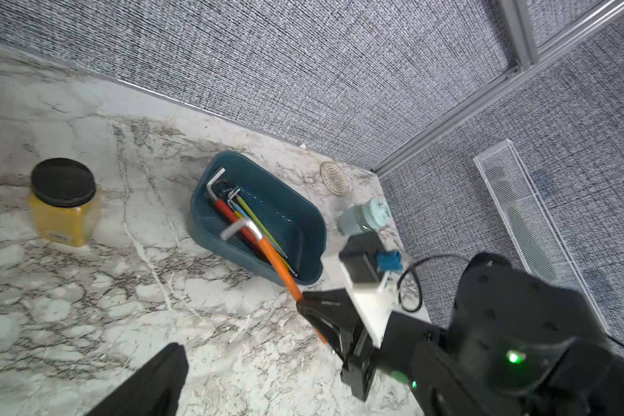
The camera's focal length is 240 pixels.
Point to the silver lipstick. I can't answer that: there isn't a silver lipstick in the photo.
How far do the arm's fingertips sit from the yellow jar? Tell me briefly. About 249 millimeters from the yellow jar.
